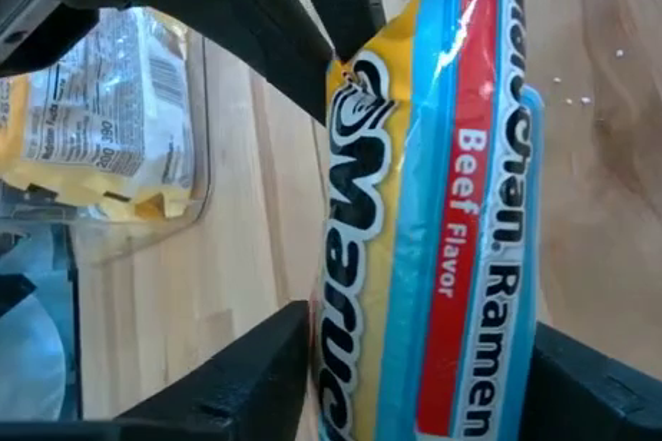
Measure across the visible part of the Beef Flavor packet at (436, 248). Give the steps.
Real size ≈ 3.4 cm
Edge pixels: (324, 244), (536, 253)
Size in pixels = √((536 − 324)² + (253 − 244)²) = 212 px
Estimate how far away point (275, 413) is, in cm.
7.5
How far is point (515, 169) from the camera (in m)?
0.065
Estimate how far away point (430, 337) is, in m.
0.068
